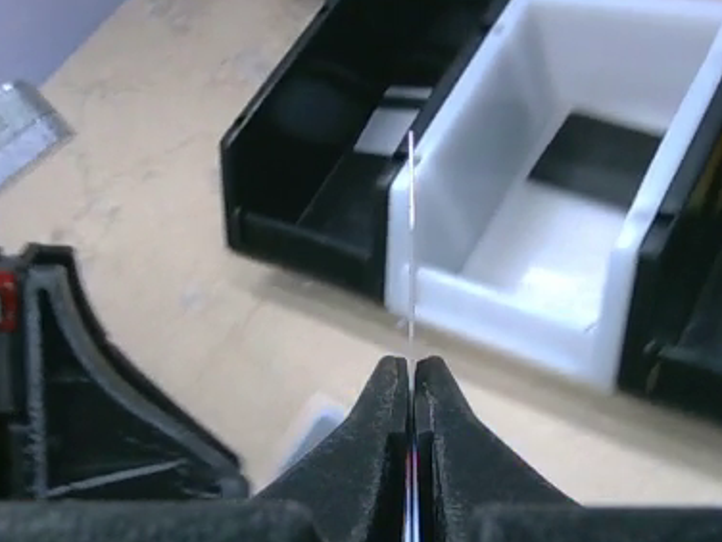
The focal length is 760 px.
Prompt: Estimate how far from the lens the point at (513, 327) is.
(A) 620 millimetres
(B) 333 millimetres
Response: B

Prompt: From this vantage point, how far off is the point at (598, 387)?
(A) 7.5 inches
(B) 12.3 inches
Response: B

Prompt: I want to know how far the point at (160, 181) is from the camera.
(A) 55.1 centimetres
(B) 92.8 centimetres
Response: A

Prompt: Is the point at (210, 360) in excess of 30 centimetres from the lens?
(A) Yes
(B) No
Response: A

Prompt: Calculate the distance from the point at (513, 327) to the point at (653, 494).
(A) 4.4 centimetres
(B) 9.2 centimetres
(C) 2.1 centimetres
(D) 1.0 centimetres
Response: B

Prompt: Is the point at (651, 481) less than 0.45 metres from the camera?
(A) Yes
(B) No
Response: A

